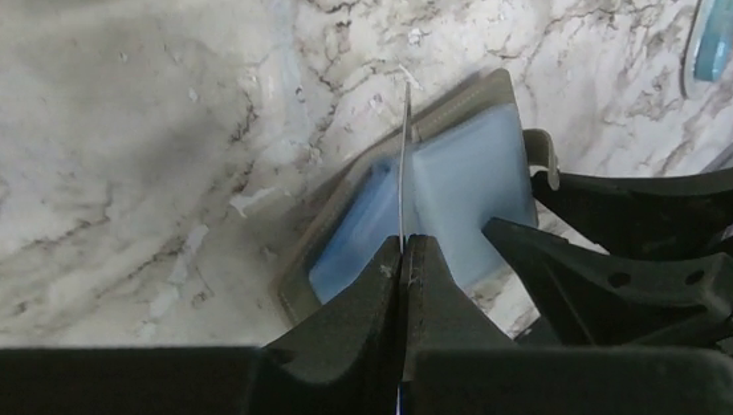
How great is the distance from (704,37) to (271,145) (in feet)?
1.275

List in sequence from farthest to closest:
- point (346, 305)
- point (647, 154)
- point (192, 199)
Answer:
point (647, 154) > point (192, 199) > point (346, 305)

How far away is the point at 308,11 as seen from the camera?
0.208 meters

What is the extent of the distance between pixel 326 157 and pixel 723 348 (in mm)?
162

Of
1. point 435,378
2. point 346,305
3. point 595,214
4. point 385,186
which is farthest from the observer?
point 595,214

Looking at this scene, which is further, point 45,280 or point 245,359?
point 45,280

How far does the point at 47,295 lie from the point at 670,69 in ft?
1.389

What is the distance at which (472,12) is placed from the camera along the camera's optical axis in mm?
261

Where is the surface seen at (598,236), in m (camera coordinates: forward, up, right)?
(0.284, -0.015, 0.119)

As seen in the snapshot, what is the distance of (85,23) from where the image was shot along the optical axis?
167 millimetres

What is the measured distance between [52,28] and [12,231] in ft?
0.189

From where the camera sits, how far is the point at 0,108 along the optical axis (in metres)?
0.161

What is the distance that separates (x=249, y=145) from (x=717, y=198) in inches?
7.43

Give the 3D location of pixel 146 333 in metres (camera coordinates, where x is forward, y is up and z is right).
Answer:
(0.209, -0.043, -0.075)

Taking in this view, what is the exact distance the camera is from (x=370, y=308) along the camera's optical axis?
95 mm

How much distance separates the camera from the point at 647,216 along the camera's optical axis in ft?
0.833

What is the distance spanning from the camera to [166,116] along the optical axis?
189mm

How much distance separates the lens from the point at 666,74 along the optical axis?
0.412 meters

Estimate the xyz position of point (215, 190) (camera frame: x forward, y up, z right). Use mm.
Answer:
(208, 6, -52)

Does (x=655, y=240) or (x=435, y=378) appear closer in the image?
(x=435, y=378)

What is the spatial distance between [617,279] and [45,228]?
198mm

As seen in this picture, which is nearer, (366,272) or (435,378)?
(435,378)

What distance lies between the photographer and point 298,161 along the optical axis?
226 mm
